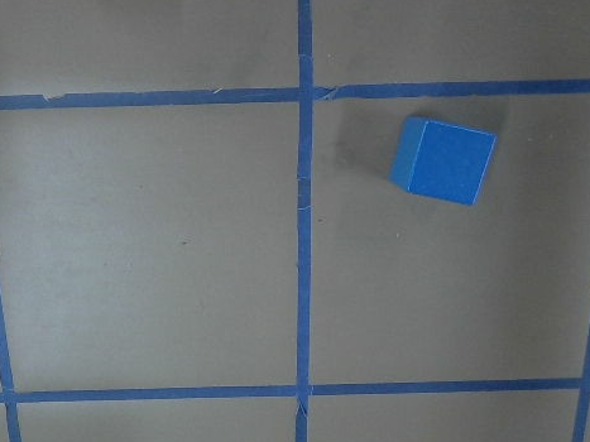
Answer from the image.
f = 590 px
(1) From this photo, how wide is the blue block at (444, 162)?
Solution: About 6.4 centimetres.
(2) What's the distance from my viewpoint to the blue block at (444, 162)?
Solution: About 39.0 centimetres.
